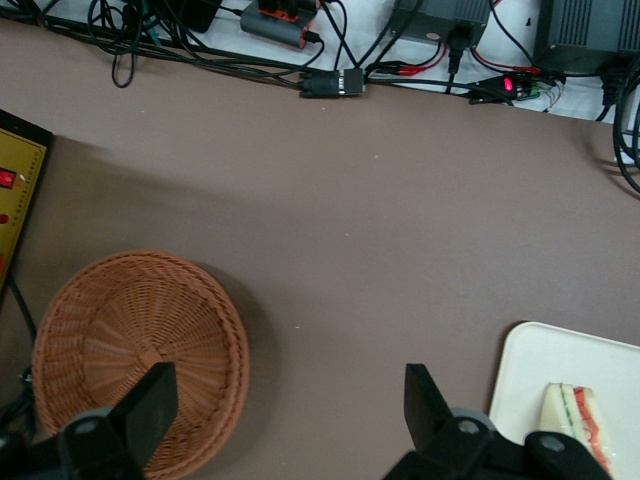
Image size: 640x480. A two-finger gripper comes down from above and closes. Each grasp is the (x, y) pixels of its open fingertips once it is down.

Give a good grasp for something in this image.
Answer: [[324, 105], [332, 67]]

